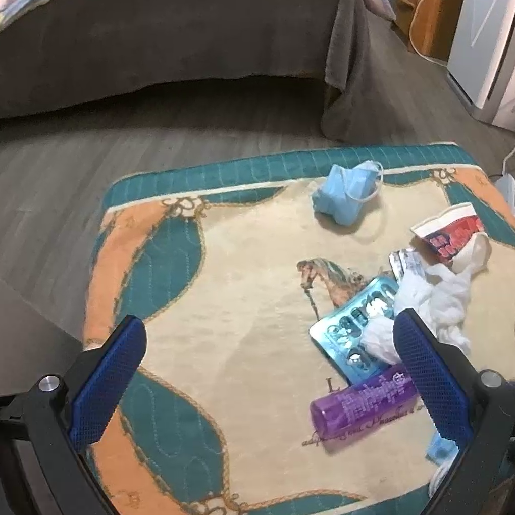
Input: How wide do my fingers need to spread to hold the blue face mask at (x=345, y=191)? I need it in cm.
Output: 5.0 centimetres.
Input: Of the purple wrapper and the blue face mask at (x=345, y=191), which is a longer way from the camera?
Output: The blue face mask.
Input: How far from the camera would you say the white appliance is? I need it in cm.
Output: 76.8 centimetres.
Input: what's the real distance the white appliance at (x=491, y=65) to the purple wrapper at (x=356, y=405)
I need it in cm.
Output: 114.6 centimetres.
